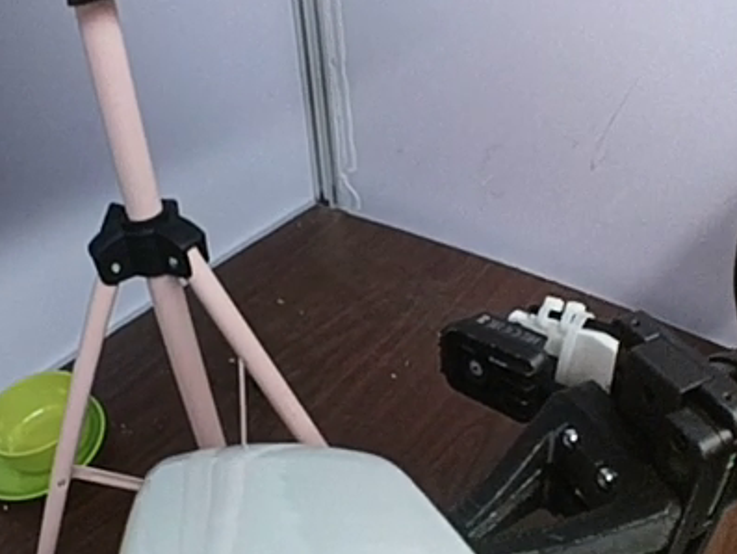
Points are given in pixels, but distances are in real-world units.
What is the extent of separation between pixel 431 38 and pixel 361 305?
361 mm

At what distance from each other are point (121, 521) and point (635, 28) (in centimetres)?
70.9

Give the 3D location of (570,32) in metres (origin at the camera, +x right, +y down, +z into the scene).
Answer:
(0.235, -0.280, 0.661)

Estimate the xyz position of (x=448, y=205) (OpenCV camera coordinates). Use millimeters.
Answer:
(115, -103, 892)

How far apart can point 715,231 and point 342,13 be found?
0.567 metres

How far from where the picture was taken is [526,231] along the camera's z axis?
828 mm

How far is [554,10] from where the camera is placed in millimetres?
659

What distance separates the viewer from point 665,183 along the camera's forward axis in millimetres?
671

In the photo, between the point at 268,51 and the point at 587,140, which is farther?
the point at 268,51

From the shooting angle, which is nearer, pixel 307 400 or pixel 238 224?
pixel 307 400

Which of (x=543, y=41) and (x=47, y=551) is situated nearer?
(x=47, y=551)

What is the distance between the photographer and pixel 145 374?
0.635m

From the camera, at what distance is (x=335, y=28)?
2.821 feet

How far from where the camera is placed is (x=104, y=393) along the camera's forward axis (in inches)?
24.11

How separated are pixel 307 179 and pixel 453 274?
0.308 meters

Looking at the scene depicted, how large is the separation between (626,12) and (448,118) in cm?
28.7

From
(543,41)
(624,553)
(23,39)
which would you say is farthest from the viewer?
(543,41)

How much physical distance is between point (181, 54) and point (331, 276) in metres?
0.333

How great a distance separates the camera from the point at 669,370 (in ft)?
0.599

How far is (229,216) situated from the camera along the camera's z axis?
841 millimetres

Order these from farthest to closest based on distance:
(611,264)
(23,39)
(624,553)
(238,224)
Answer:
(238,224)
(611,264)
(23,39)
(624,553)

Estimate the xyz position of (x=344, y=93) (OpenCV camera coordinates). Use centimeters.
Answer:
(-3.2, -27.3, 91.1)

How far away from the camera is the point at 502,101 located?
762mm
